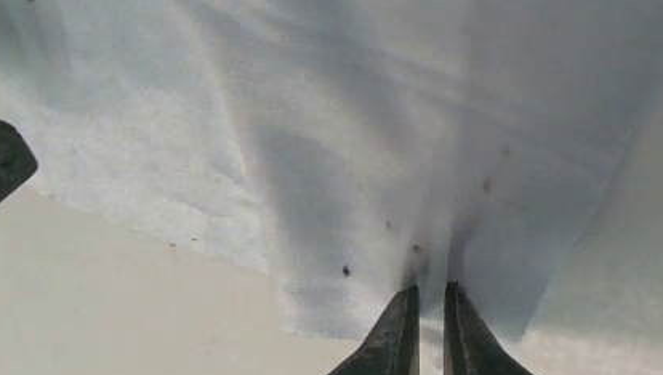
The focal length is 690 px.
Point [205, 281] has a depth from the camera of 176mm.
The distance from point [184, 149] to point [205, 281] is 36mm.
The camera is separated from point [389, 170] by 139mm.
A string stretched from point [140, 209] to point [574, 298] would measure 104mm.
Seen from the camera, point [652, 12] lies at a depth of 105mm.
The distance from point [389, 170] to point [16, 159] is 77mm.
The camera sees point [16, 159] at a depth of 154mm.
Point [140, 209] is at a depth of 174mm.
